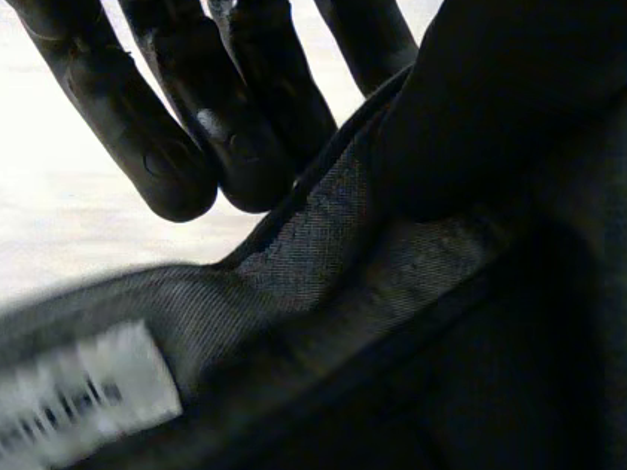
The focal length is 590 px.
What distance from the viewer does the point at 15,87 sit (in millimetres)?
732

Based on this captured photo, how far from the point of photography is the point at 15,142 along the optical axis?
695 millimetres

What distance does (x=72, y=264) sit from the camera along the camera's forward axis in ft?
2.048

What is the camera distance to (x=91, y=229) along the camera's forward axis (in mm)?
651

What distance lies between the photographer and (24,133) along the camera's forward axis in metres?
0.700

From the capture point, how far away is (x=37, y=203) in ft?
2.164

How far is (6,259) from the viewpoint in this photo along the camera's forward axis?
0.620 meters

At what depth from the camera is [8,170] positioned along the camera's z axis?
2.218ft

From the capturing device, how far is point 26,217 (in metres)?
0.648

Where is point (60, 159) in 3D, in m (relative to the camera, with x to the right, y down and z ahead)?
(-0.298, -0.089, 0.687)
